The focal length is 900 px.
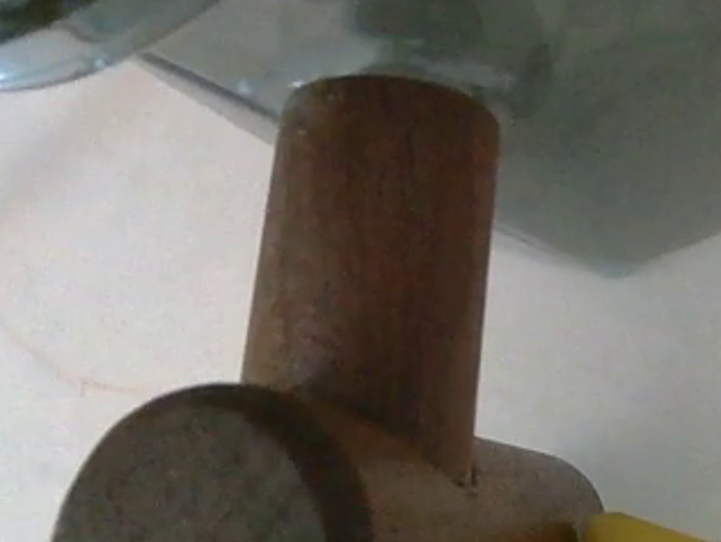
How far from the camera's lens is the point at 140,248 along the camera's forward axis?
0.554ft

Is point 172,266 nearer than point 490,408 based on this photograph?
No

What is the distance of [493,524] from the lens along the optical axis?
2.62 inches

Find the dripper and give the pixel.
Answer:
(626,30)

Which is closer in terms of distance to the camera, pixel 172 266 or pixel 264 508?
pixel 264 508

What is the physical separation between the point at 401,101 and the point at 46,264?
0.13 metres

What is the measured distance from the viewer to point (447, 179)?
0.06m

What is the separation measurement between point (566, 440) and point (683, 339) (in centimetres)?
2.2

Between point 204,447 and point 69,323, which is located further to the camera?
point 69,323

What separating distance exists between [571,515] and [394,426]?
0.04m

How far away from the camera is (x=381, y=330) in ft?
0.20

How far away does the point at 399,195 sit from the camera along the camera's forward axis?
63 millimetres

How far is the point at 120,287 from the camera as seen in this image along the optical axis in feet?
0.56

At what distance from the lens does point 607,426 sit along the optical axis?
12.4 cm

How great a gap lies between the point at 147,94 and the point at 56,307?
0.04 m

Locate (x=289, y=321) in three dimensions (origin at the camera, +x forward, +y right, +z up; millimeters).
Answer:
(63, -5, -3)

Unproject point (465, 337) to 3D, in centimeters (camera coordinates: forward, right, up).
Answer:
(6.4, 0.8, -0.5)

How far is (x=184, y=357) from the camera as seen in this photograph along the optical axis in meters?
0.16

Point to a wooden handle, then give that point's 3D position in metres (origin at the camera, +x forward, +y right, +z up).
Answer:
[365,259], at (0.062, 0.000, 0.001)
